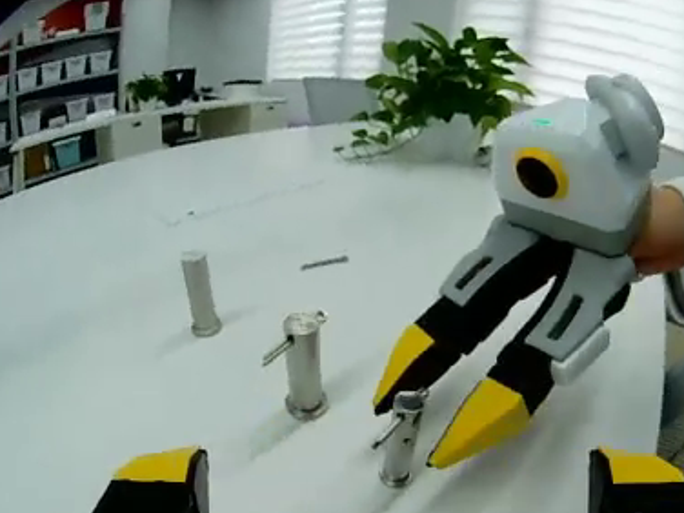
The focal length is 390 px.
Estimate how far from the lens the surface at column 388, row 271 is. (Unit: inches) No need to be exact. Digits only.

15

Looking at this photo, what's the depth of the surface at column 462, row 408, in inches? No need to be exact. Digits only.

6

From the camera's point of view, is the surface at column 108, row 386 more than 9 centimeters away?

Yes

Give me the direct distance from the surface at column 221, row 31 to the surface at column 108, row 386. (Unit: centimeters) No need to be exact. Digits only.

557

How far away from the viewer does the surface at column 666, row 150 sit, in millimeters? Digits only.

1656

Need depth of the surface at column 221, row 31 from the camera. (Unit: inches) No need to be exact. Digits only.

177

